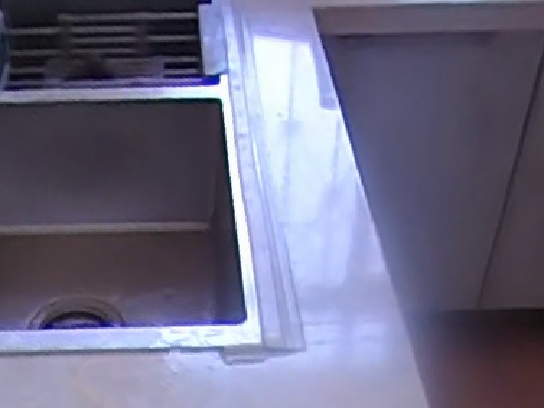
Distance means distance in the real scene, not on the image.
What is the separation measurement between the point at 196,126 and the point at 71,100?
171 mm

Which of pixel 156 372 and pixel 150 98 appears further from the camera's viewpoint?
pixel 150 98

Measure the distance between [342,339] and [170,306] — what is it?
1.318 feet

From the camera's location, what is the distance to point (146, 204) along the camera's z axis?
132.4cm

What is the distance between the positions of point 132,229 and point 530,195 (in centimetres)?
69.4

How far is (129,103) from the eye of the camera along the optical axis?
1149 millimetres

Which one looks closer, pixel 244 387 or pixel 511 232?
pixel 244 387

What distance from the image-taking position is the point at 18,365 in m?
0.73

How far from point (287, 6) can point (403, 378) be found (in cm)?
138.8

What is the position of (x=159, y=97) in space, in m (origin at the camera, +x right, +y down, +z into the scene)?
(-0.144, -0.137, 1.147)

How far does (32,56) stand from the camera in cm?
135.5

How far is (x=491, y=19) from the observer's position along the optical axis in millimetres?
1336

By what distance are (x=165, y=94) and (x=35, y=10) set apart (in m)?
0.32

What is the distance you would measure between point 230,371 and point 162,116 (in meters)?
0.53

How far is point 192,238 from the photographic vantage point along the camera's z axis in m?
1.21

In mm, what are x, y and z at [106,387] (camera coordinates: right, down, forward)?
(-137, 151, 724)

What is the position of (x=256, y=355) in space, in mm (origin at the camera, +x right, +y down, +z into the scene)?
(-13, 128, 752)

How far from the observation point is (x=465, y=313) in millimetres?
1764

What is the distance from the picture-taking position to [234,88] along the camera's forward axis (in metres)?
1.15

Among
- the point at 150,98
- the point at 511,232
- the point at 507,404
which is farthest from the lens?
the point at 507,404

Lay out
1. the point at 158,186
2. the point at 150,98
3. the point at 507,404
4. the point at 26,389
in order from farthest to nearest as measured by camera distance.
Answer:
the point at 507,404, the point at 158,186, the point at 150,98, the point at 26,389

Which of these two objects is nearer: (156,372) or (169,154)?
(156,372)

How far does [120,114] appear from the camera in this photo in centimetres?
116.5
